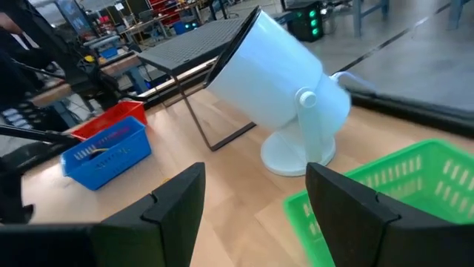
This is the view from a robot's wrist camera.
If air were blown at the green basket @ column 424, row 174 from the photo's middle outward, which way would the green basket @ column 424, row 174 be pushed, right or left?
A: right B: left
A

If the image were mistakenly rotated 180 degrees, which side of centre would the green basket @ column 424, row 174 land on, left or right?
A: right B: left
B

